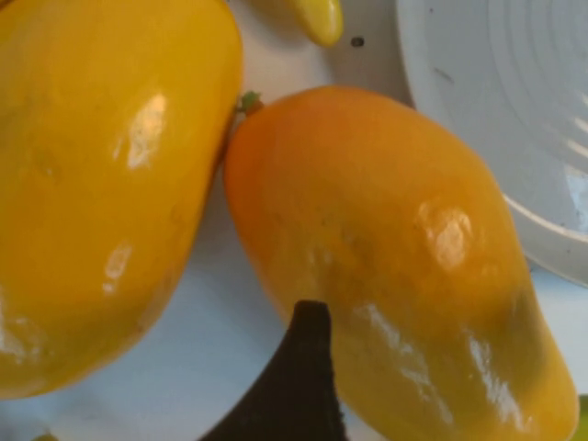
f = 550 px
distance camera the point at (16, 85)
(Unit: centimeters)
around 12.1 centimetres
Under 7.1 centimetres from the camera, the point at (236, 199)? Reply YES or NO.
NO
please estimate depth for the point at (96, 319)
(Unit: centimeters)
around 13.1 centimetres
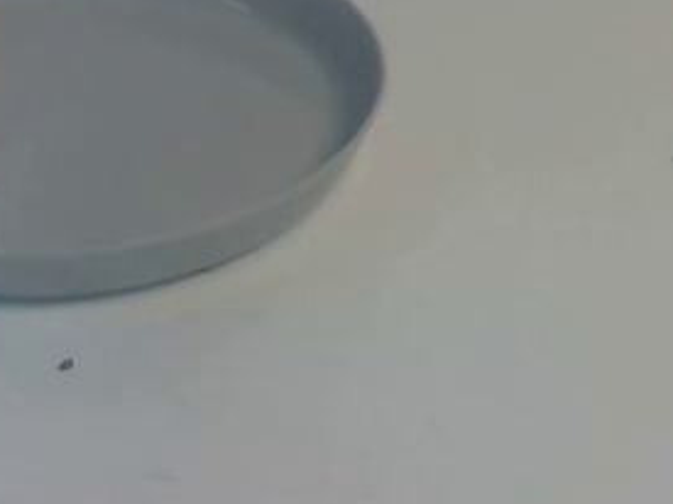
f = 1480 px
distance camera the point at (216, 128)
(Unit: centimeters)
around 45.6 centimetres
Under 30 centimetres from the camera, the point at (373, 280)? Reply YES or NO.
NO
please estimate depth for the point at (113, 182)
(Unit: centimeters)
around 43.1 centimetres
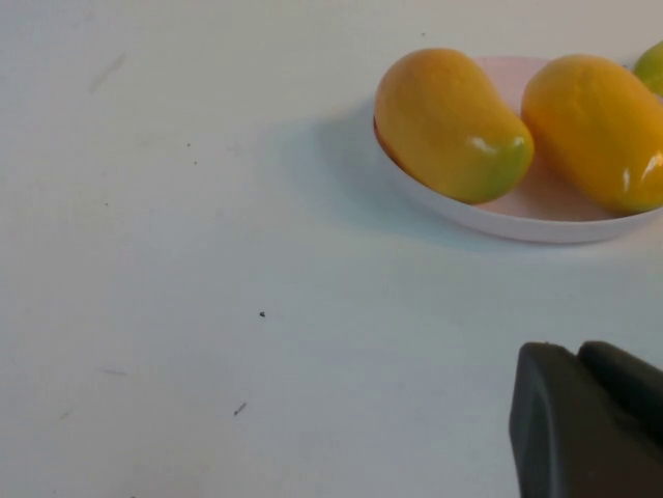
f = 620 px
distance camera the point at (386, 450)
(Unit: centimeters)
around 23.6 centimetres
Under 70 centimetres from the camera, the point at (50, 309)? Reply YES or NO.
YES
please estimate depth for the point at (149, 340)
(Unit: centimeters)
around 27.7 centimetres
